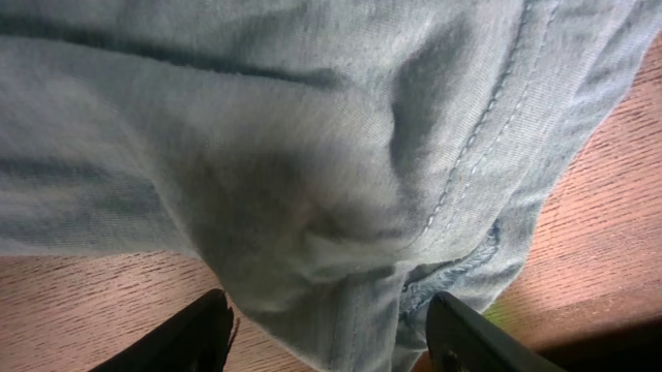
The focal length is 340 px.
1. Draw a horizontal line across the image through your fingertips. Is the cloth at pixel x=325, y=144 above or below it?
The cloth at pixel x=325, y=144 appears above the fingertips in the image.
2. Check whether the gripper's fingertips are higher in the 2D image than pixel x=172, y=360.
Yes.
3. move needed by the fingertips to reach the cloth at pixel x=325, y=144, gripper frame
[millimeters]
Roughly 0 mm to the left, 47 mm up and 3 mm forward.
